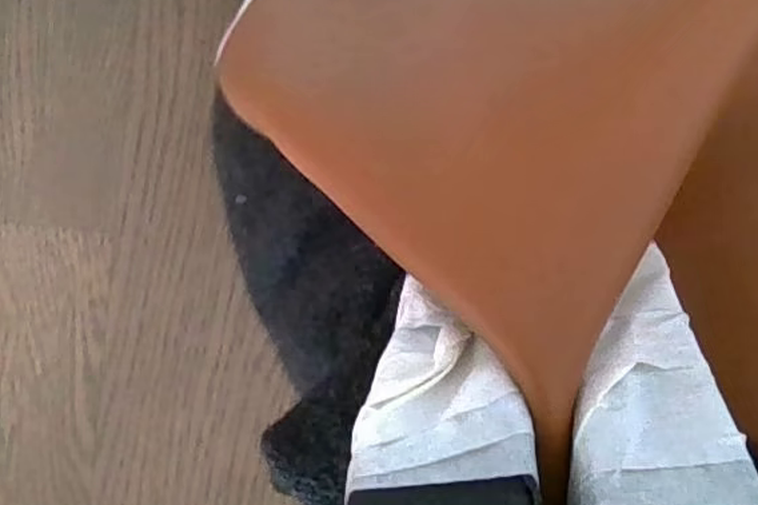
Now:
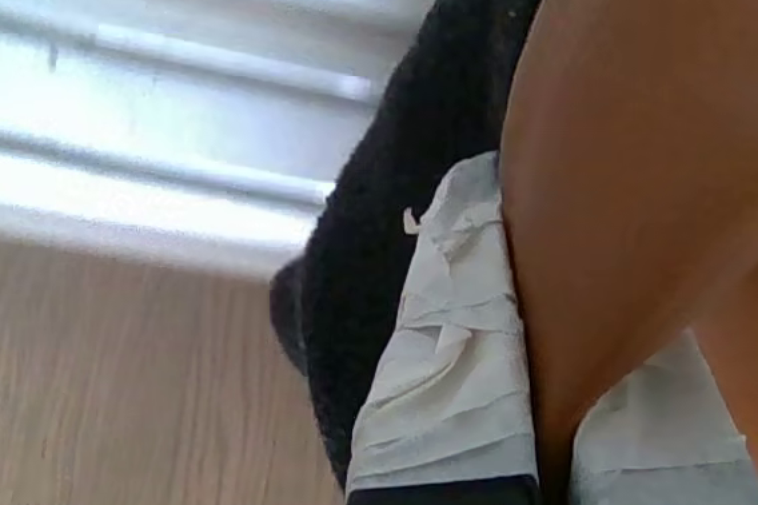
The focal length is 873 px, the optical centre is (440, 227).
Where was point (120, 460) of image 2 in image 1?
[87, 11]
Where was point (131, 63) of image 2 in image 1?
out of view
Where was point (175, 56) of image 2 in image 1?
out of view
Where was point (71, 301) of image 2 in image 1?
out of view
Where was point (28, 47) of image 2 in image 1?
out of view
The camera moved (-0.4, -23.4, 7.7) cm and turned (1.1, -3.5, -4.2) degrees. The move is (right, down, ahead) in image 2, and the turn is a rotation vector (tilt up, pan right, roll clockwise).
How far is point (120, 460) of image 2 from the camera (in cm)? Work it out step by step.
In image 1: (87, 11)
Lens distortion: small
Corrected for the turn = (87, 11) rotated by (-1.1, 3.5, 4.2) degrees = (165, 11)
Shift in y = 11 - 460 = -449 px
Pixels from centre = 11 - 227 = -216 px
Depth = (focal length * move down - pixels from centre * move ahead) / shift = (873 * (-23.4) - (-216) * 7.7) / (-449) = (-20428.2 - (-1663.2)) / (-449) = -18765 / (-449) = 41.8 cm
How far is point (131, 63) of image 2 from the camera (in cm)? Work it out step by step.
In image 1: out of view, so can't triangulate
Estimated depth ≈ 30.8 cm
